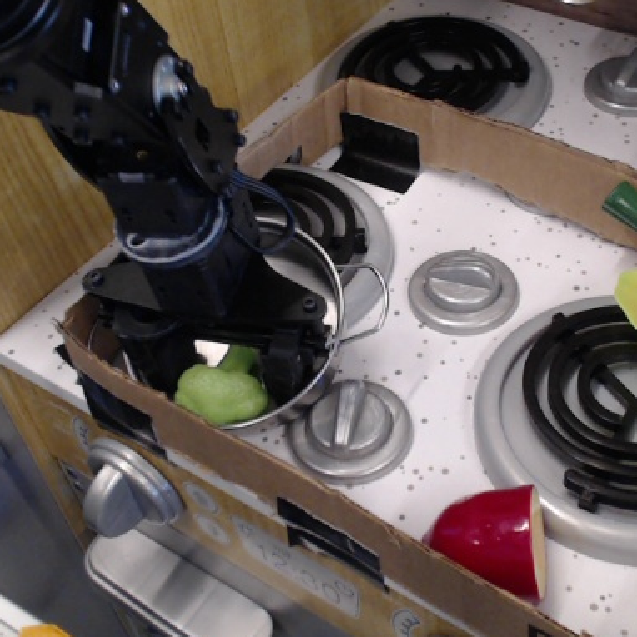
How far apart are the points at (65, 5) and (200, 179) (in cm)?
10.7
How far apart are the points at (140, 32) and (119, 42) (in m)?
0.014
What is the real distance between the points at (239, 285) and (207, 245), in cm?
4.4
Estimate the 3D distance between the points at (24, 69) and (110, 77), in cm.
2.9
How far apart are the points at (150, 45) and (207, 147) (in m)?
0.048
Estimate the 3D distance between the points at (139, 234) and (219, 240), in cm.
3.1
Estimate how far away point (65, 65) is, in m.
0.267
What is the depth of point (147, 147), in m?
0.342
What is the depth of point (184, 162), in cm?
34.3
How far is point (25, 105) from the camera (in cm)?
28.8
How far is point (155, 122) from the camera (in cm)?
31.1
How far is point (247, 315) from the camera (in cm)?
39.3
